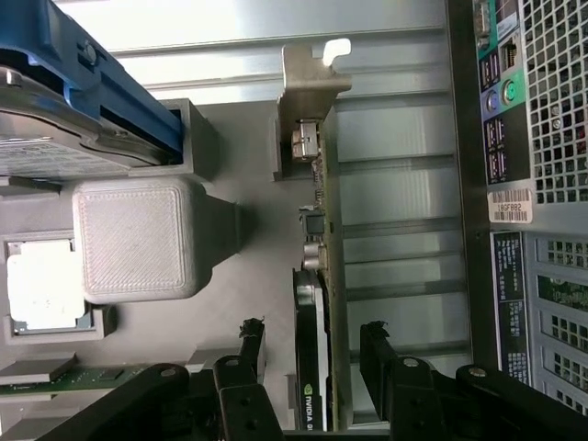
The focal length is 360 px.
Q: I want to know how far the surface at 350,31 is from the camera.
A: 226 mm, roughly.
Q: I want to know how far the surface at 50,371 is from the camera.
A: 200 mm, roughly.
Q: I want to know how far the surface at 479,112 is from the camera.
A: 208 mm, roughly.
Q: I want to know how far the surface at 296,288 is from the camera.
A: 154 mm, roughly.
Q: I want to know how far the surface at 128,246 is from the camera.
A: 81 mm, roughly.
Q: I want to know how far the surface at 112,234 is from the camera.
A: 81 mm, roughly.
Q: What's the depth to the surface at 499,384?
A: Close to 92 mm.
Q: Measure the surface at 479,112 to the surface at 499,384, straight line.
A: About 167 mm, straight-line.
